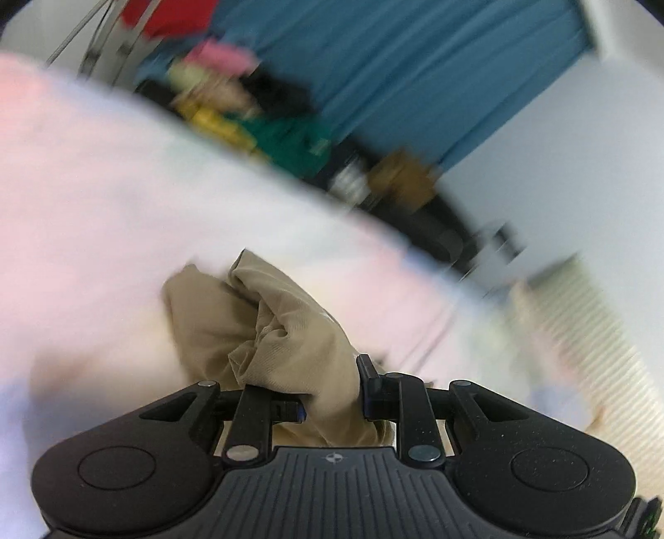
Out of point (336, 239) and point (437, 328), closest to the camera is point (336, 239).
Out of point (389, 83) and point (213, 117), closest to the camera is point (213, 117).
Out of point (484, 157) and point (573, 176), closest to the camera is point (573, 176).
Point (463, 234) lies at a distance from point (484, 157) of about 563 mm.
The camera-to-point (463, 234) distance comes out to 1460 mm.
